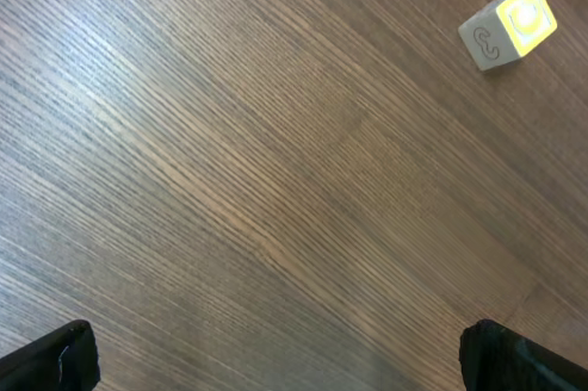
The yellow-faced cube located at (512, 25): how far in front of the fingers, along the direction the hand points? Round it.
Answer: 0.15 m.
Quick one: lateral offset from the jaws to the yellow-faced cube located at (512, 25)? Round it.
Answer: Right by 0.12 m.
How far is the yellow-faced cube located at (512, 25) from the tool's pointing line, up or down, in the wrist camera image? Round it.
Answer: Up by 0.07 m.
